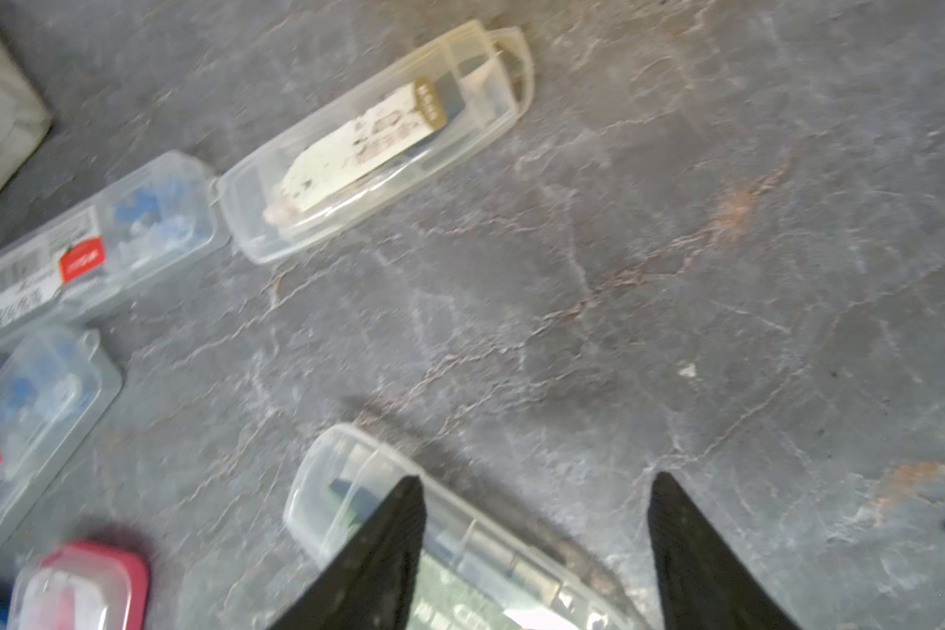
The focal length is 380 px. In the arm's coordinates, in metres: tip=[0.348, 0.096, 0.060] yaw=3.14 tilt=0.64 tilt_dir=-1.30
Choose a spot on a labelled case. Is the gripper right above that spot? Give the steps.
Labelled case: pixel (473, 63)
Spot straight below the gripper: (556, 451)
Error right in the picture ~ -0.030 m
Error up in the picture ~ 0.140 m
Picture right, in the arm's axes = (cos(yaw), sin(yaw)) = (cos(3.14), sin(3.14)) = (-1.000, 0.002)
Picture up, in the arm's axes = (-sin(yaw), cos(yaw)) = (-0.002, -1.000)
Move = error right * picture right + error up * picture up = -0.030 * (-1.000, 0.002) + 0.140 * (-0.002, -1.000) = (0.030, -0.140) m
Target = tip + move = (0.348, 0.096) + (0.030, -0.140) = (0.378, -0.044) m
Length of the move = sqrt(0.030**2 + (-0.140)**2) = 0.143 m
Lined up (within 0.02 m)? 0.143 >= 0.02, so no
